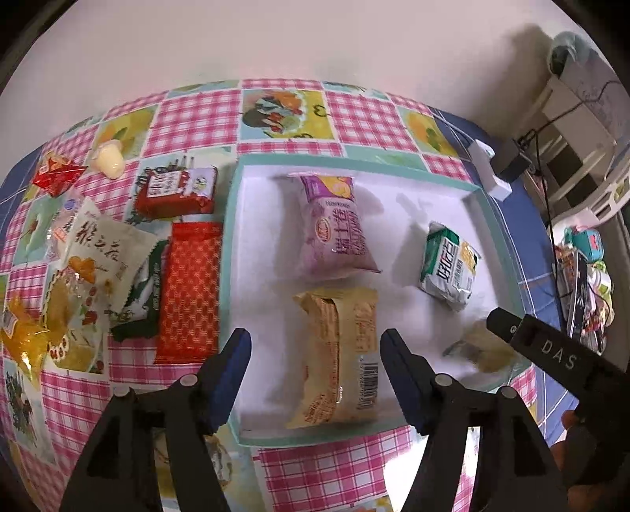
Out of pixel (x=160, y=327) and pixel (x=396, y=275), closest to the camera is pixel (x=160, y=327).
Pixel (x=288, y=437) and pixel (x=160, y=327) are 12.0 centimeters apart.
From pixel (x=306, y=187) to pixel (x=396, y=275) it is 10.8 centimeters.
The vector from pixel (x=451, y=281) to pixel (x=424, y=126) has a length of 30.5 centimeters.
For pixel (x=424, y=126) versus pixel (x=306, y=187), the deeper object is pixel (x=424, y=126).
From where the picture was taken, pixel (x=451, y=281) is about 18.3 centimeters away.
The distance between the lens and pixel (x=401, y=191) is 24.9 centimeters.
